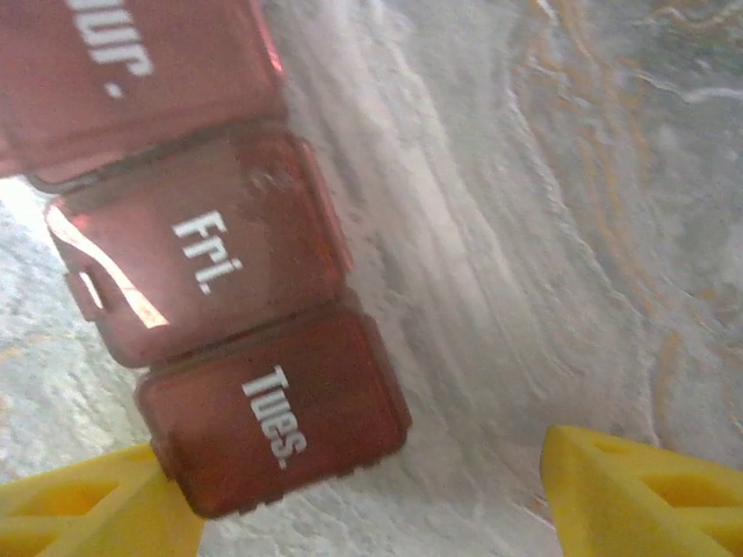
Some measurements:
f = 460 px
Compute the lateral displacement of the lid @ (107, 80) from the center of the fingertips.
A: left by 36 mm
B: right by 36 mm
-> A: left by 36 mm
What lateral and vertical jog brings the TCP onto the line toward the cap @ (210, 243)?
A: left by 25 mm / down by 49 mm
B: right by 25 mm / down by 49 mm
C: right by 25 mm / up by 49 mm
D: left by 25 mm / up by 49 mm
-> D: left by 25 mm / up by 49 mm
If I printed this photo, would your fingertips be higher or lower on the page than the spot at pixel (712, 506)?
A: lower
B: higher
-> B: higher
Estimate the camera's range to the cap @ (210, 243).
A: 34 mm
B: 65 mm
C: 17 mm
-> B: 65 mm
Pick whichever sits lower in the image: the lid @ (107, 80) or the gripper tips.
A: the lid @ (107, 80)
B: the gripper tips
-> B: the gripper tips
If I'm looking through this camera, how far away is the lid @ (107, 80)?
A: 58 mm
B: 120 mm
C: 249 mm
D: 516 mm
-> A: 58 mm
